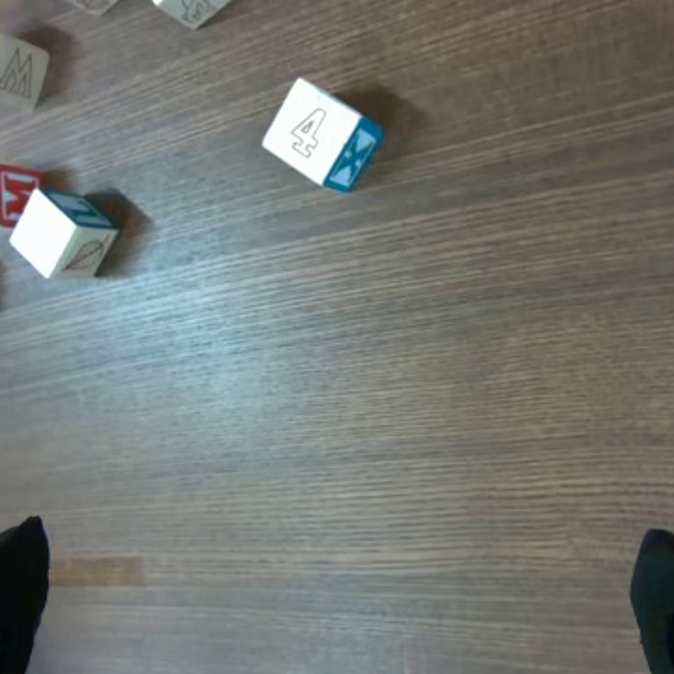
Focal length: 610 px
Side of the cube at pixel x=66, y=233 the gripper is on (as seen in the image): right
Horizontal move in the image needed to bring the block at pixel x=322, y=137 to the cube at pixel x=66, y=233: left.
